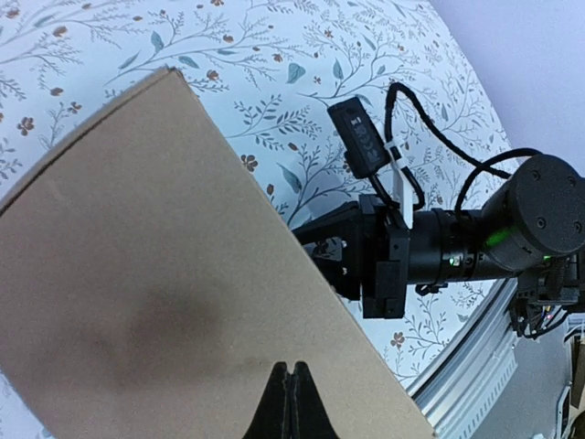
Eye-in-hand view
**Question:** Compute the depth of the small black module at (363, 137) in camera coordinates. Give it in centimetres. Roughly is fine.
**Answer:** Looks like 19 centimetres.

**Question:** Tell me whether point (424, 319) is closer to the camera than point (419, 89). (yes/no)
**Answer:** yes

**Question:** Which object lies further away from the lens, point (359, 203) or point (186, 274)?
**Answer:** It would be point (359, 203).

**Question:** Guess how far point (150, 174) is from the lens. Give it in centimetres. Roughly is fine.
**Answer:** About 11 centimetres.

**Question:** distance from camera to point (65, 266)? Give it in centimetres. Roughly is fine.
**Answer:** I'd say 9 centimetres.

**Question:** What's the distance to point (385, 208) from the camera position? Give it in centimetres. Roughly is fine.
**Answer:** Roughly 21 centimetres from the viewpoint.

